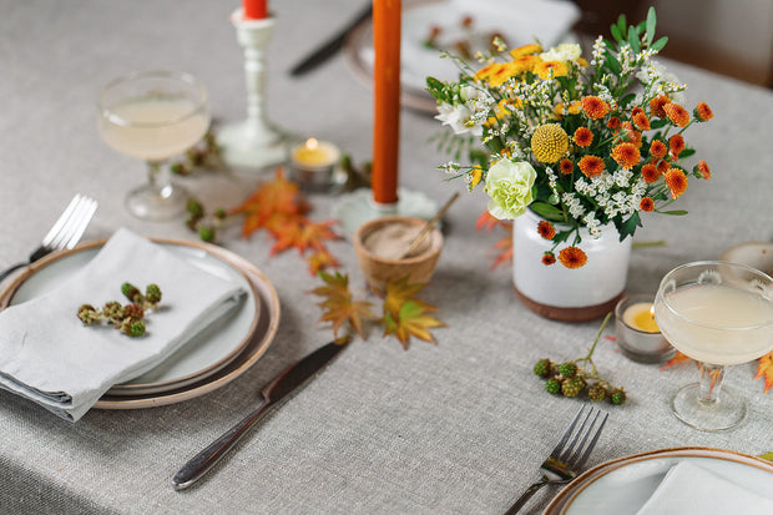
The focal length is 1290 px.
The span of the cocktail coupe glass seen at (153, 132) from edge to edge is eleven centimetres.
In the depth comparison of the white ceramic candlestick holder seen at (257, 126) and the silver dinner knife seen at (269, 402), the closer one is the silver dinner knife.
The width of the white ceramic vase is ten centimetres.
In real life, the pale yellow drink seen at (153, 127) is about eleven centimetres long.
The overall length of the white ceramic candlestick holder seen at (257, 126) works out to sixteen centimetres.
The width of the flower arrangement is twenty-three centimetres.
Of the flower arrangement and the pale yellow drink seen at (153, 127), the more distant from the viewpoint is the pale yellow drink.
